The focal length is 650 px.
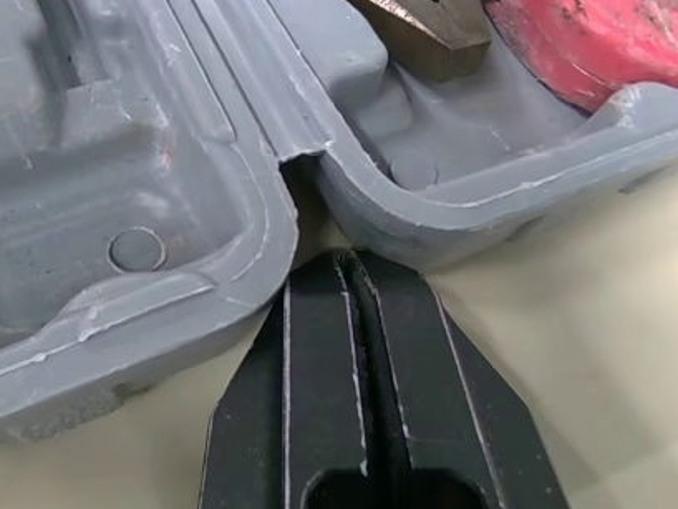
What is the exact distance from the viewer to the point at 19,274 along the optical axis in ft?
0.272

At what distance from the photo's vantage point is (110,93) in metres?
0.095

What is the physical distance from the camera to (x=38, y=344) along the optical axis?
0.226ft

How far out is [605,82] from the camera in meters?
0.112

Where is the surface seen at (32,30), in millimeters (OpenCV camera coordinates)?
(-46, -34, 93)

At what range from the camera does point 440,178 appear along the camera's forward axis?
106mm

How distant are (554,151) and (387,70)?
0.030 m

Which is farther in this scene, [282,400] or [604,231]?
[604,231]

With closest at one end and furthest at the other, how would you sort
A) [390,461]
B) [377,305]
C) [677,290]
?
[390,461]
[377,305]
[677,290]

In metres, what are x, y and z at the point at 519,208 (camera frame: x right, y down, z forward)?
(0.024, -0.006, 0.090)

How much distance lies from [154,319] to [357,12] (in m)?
0.061

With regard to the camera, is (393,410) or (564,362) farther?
(564,362)

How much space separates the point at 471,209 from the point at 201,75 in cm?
4.3

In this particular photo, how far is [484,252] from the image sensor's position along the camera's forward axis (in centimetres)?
10.5

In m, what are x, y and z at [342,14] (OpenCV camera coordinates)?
(0.001, -0.039, 0.103)

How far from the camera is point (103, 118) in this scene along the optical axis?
93 millimetres

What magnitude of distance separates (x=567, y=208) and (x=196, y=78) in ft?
0.191

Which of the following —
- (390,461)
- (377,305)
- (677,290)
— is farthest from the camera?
(677,290)

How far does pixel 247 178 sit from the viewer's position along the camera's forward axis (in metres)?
0.085

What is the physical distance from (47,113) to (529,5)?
0.274 ft

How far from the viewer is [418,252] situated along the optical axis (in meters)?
0.092

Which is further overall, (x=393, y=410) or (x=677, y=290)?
(x=677, y=290)
